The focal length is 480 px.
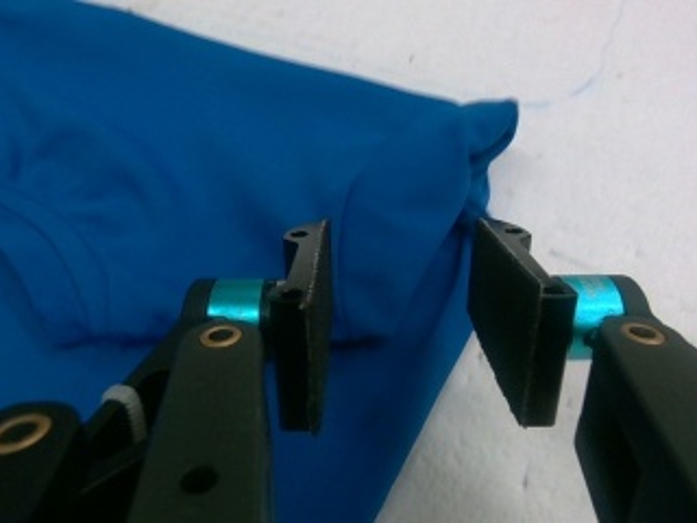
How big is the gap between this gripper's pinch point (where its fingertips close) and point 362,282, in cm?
2.3

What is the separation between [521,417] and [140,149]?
15.7cm

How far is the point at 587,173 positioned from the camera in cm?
16.5

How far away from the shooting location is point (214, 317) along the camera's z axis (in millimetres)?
82

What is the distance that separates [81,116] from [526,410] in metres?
0.186

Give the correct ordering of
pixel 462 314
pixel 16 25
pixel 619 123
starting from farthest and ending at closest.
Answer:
pixel 16 25 → pixel 619 123 → pixel 462 314

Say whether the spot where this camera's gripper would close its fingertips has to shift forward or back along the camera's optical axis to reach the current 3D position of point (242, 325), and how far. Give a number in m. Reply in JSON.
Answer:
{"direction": "back", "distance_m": 0.037}

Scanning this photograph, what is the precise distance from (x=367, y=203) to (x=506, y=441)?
0.256 ft

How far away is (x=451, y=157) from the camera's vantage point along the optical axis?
0.152m

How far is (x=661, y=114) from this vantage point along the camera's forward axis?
178mm

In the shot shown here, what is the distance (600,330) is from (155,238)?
5.07 inches

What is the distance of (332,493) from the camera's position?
0.107m

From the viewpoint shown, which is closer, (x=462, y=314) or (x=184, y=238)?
(x=462, y=314)

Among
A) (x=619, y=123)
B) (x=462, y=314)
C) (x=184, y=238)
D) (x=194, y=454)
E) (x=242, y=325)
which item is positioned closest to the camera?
(x=194, y=454)

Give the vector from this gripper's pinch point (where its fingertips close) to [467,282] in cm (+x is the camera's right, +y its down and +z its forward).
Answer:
(2.4, 0.0, 2.2)

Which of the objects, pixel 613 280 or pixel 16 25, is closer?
pixel 613 280

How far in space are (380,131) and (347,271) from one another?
6.2 cm

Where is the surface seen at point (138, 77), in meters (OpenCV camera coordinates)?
(-0.088, -0.077, 0.198)

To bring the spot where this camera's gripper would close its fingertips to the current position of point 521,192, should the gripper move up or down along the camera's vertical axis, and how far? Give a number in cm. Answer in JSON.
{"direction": "up", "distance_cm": 3.0}

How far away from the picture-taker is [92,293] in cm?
13.3

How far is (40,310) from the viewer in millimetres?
132

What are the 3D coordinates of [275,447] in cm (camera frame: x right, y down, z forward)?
(-1.7, 4.3, 10.8)

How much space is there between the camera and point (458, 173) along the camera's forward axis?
0.149 metres

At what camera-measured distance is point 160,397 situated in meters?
0.071

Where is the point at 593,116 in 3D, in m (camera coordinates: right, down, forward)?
(0.094, -0.056, 0.180)

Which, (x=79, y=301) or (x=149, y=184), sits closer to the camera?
(x=79, y=301)

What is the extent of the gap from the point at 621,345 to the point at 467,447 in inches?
2.49
